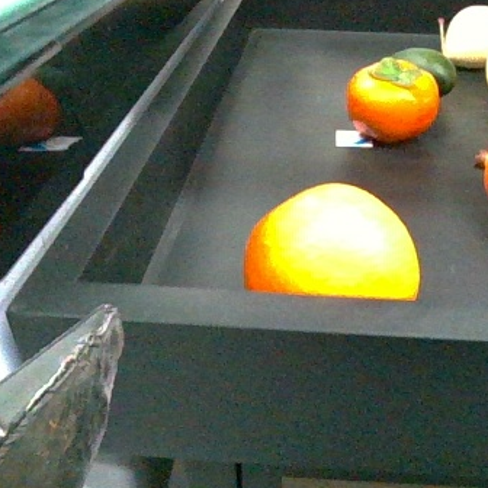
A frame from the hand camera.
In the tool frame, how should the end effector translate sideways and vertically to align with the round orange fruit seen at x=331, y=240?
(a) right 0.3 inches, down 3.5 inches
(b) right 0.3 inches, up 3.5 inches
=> (a) right 0.3 inches, down 3.5 inches
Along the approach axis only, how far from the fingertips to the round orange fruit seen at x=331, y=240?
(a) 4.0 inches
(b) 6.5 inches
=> (b) 6.5 inches
